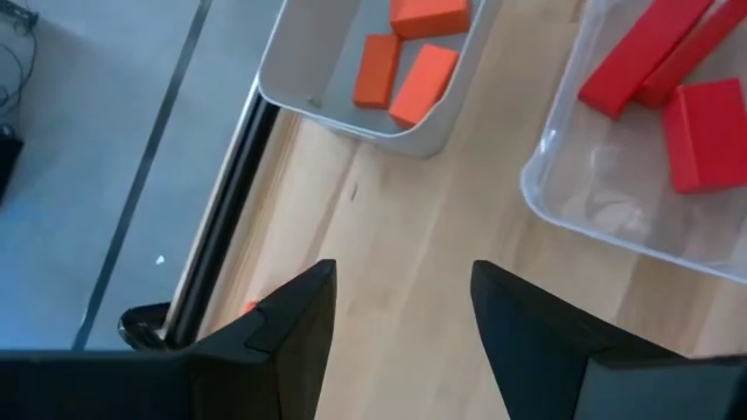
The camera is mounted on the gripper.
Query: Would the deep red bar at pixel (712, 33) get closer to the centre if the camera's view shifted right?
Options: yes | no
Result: yes
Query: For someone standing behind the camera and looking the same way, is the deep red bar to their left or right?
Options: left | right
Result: right
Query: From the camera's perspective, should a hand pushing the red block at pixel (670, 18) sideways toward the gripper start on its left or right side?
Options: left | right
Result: right
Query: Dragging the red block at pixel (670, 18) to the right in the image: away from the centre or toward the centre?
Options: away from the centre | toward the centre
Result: away from the centre
